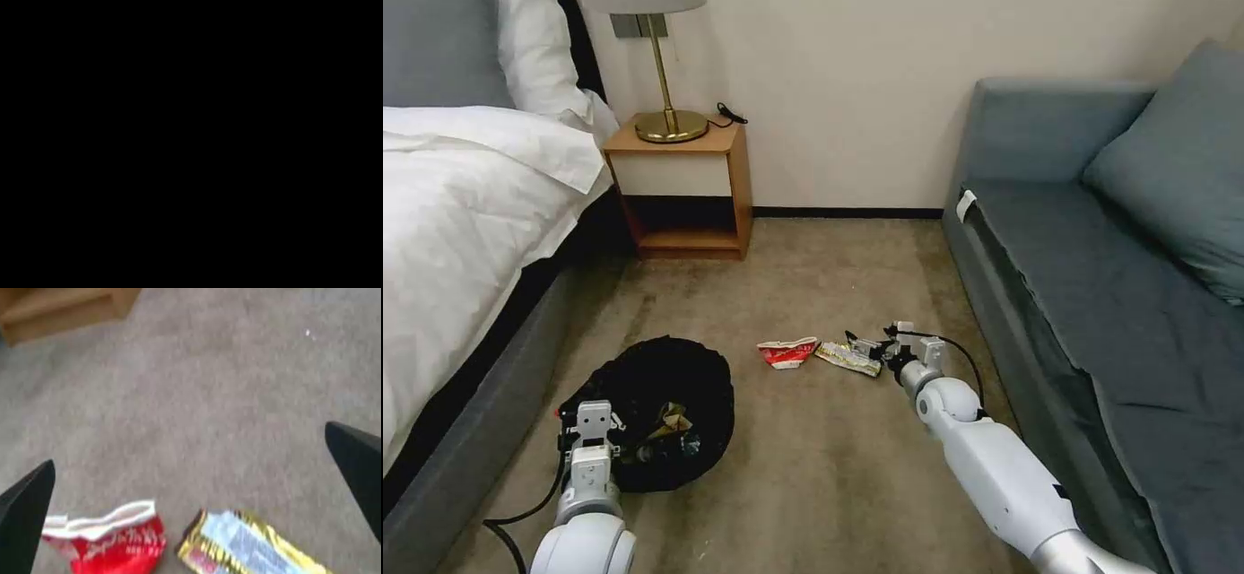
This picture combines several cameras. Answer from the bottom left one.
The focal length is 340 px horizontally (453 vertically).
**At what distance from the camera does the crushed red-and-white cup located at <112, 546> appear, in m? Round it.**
Approximately 0.38 m

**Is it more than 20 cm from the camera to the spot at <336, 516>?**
Yes

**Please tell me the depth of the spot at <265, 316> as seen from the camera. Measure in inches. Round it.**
Approximately 23 in

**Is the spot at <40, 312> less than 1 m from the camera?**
Yes

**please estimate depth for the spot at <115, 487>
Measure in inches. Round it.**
Approximately 19 in

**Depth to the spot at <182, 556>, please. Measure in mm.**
Approximately 376 mm

